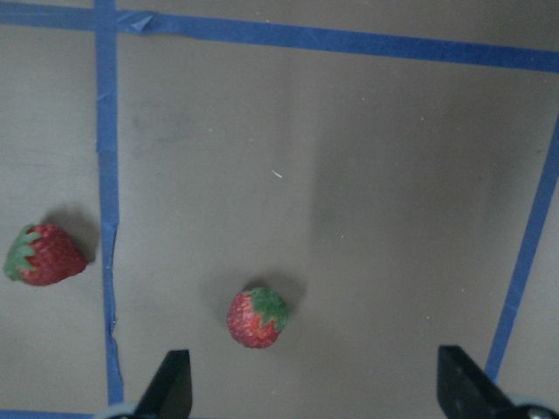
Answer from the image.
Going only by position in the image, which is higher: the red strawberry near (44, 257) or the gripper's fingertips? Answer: The red strawberry near (44, 257).
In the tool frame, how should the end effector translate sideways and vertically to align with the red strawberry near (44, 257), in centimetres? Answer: Left: 13 centimetres; up: 3 centimetres.
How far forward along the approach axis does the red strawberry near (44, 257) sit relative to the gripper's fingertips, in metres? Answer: 0.04 metres.
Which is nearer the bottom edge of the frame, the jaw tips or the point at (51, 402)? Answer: The point at (51, 402).
